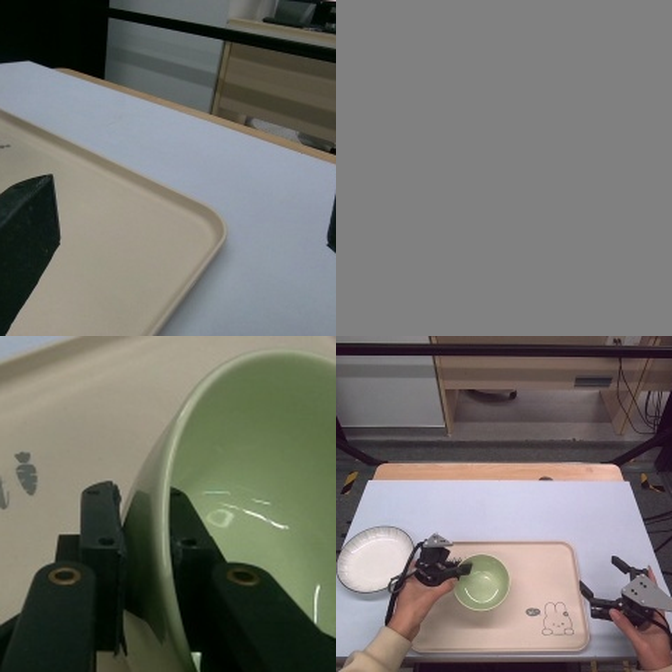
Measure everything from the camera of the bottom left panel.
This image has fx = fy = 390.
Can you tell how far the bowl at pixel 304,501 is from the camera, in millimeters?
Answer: 149 mm or so.
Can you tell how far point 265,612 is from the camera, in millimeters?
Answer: 66 mm or so.
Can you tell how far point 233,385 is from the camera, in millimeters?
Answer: 104 mm or so.
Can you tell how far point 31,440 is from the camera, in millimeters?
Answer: 160 mm or so.
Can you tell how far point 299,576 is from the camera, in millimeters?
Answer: 163 mm or so.
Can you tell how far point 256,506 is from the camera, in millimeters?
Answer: 158 mm or so.
